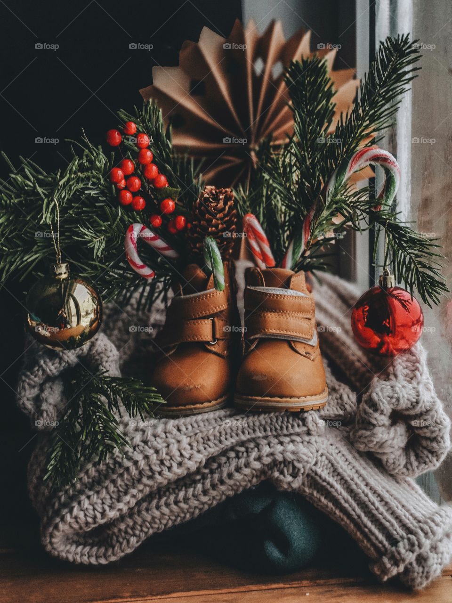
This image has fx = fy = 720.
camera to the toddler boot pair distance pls ~584 mm
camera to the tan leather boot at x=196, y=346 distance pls ~578 mm
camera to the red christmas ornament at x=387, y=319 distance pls ~552 mm
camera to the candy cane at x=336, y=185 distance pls ~557 mm
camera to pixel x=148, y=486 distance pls ~528 mm
